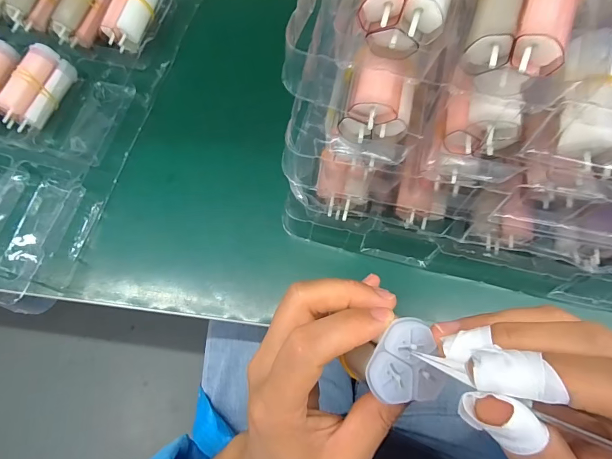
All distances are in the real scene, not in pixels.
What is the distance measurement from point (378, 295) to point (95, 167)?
0.237 m

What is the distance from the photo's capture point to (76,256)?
0.812 feet

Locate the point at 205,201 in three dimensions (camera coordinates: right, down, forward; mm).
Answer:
(-78, -21, 271)

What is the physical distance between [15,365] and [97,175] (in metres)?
0.768

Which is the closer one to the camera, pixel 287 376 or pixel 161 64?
pixel 287 376

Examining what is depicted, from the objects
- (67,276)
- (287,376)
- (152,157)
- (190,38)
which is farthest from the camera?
(190,38)

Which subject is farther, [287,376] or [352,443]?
[352,443]

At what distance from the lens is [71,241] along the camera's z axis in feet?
0.819

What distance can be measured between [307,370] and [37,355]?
2.978ft

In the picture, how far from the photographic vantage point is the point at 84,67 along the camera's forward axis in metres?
0.285

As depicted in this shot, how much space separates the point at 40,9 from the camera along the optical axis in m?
0.297

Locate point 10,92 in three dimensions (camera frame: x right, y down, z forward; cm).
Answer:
(-23.0, -10.6, 25.9)

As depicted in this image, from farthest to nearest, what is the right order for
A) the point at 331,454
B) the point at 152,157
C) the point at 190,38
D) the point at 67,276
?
1. the point at 190,38
2. the point at 152,157
3. the point at 67,276
4. the point at 331,454

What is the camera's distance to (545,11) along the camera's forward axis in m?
0.142

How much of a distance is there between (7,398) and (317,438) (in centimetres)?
89.9

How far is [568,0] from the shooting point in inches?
5.65

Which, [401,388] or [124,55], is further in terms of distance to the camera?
[124,55]

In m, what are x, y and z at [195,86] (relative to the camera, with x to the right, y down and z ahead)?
(-0.094, -0.121, 0.295)

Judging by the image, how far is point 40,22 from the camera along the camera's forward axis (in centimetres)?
29.8

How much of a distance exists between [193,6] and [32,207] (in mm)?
226

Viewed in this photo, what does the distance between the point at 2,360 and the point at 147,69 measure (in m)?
0.826

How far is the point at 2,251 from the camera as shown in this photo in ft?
0.817

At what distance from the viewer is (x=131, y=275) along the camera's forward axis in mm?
249
